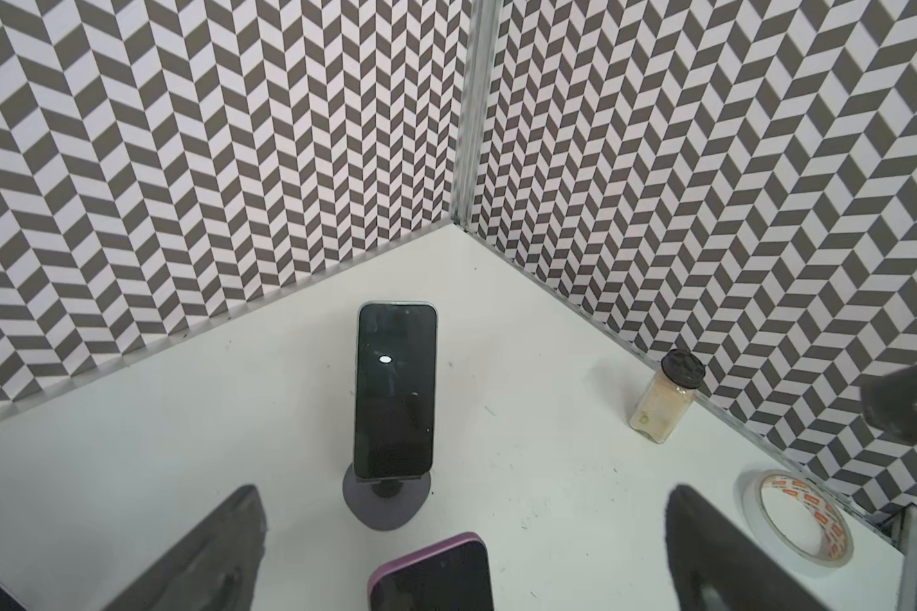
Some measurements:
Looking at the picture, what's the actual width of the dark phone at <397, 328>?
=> 2.7 inches.
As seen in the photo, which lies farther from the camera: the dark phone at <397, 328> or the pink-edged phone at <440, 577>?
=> The dark phone.
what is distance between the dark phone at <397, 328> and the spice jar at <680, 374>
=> 11.8 inches.
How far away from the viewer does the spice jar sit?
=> 18.0 inches.
